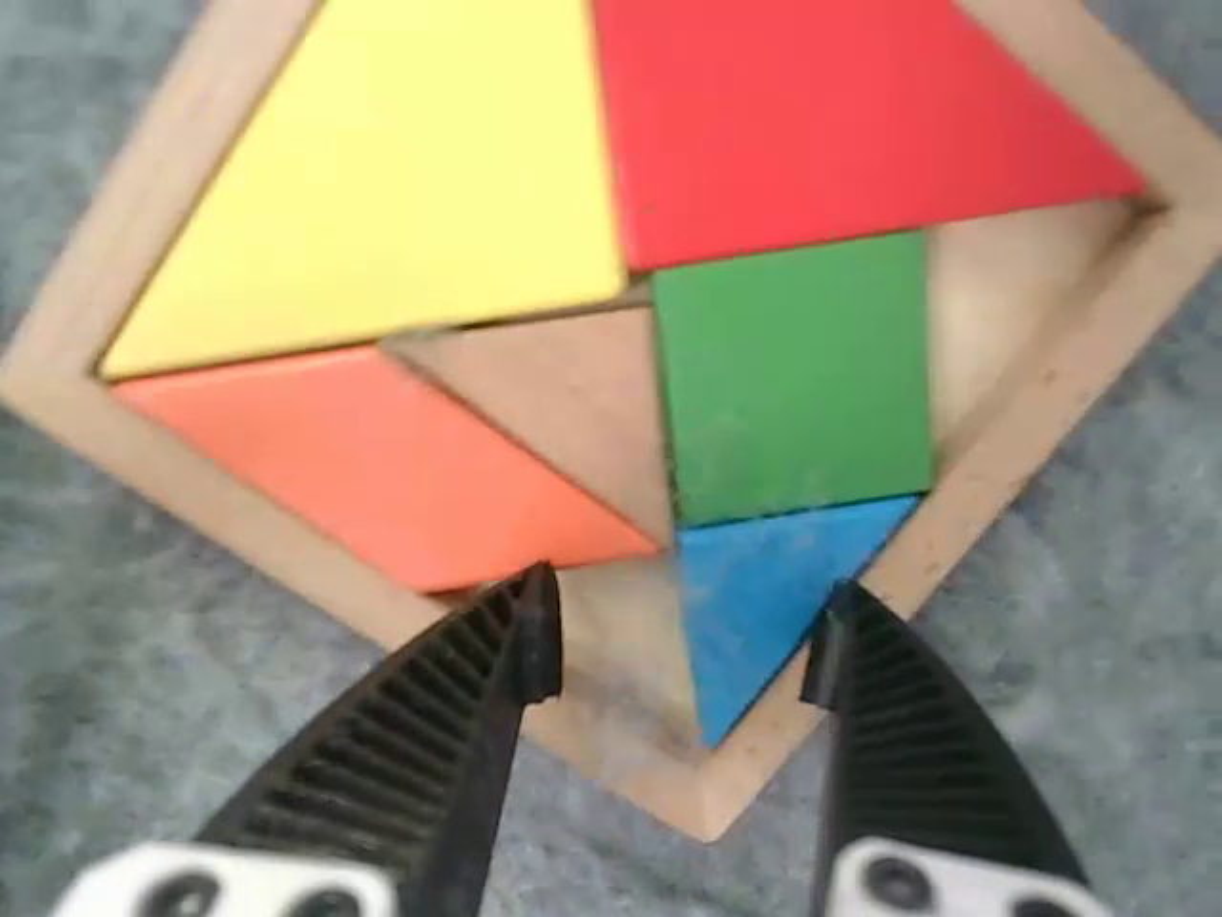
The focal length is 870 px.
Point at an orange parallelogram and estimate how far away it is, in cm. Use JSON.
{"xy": [382, 467], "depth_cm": 13.1}
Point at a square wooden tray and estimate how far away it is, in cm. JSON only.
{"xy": [115, 266], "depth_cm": 12.4}
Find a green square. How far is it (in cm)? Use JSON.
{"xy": [795, 373], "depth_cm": 12.5}
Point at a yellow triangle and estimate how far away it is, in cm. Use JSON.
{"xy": [401, 172], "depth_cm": 12.1}
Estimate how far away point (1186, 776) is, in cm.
13.8
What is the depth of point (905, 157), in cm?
11.8
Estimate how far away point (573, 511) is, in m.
0.133
